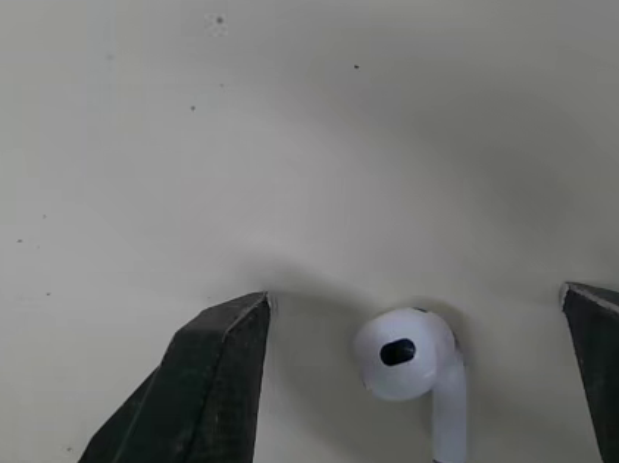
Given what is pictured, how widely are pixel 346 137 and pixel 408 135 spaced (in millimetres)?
12

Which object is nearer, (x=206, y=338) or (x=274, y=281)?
(x=206, y=338)

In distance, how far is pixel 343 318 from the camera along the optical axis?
112mm

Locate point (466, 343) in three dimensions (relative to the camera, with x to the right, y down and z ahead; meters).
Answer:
(0.031, 0.022, 0.109)

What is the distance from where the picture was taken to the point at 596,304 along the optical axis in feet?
0.283

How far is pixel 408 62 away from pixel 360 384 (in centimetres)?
6.3

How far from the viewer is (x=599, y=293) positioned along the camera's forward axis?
0.093 m

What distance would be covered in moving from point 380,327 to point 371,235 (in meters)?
0.018

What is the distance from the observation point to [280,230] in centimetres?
11.3

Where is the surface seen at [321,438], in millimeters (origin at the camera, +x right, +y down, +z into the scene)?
(2, 42, 115)

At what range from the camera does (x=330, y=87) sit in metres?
0.109

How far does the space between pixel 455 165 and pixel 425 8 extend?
0.096 feet

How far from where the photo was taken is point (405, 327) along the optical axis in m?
0.107

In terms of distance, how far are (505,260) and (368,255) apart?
0.026 metres

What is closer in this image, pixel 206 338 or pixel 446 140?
pixel 206 338

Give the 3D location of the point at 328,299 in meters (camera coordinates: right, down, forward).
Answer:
(0.004, 0.013, 0.113)

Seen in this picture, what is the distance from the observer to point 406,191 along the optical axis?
4.26 inches

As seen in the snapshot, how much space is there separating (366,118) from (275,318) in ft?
0.140

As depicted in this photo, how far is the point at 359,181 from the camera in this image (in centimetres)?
11.0

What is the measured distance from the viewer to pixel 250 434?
0.280 ft

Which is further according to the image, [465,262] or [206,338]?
[465,262]
